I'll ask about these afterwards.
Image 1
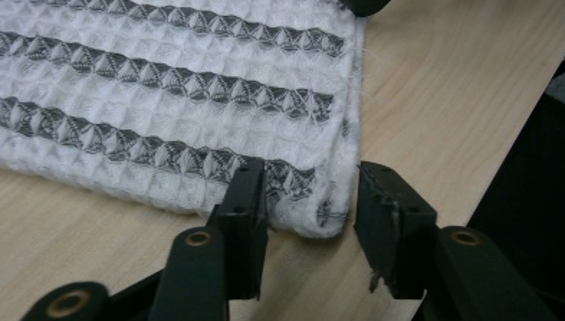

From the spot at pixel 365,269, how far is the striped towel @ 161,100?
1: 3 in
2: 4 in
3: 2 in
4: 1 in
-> 2
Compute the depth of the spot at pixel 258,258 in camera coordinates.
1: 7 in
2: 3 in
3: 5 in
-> 2
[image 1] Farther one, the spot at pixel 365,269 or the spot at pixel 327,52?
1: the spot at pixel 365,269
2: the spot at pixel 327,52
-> 2
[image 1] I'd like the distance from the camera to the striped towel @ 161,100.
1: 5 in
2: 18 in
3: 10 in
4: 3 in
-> 1
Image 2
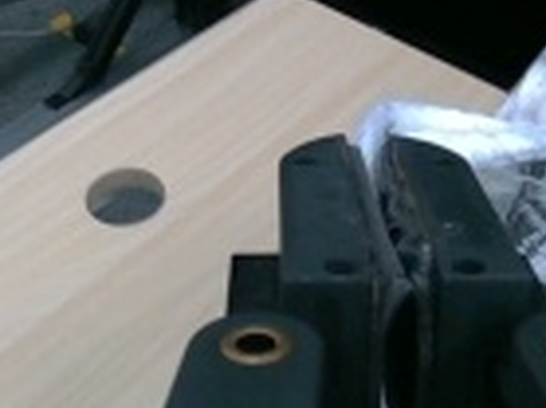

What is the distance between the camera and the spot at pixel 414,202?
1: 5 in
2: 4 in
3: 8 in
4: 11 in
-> 2
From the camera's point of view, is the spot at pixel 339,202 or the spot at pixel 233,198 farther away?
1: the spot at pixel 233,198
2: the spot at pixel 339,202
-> 1
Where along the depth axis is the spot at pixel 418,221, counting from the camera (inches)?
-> 3 in.
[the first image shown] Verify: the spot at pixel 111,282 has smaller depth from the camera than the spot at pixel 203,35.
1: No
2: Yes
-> 2
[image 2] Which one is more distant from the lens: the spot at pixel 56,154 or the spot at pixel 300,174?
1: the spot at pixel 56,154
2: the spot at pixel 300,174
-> 1
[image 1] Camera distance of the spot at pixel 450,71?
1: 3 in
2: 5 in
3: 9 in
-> 2
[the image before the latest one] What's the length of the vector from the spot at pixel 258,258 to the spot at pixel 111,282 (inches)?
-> 2 in.
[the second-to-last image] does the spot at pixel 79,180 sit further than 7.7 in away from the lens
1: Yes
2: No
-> 2
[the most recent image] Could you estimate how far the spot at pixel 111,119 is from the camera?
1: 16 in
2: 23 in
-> 2
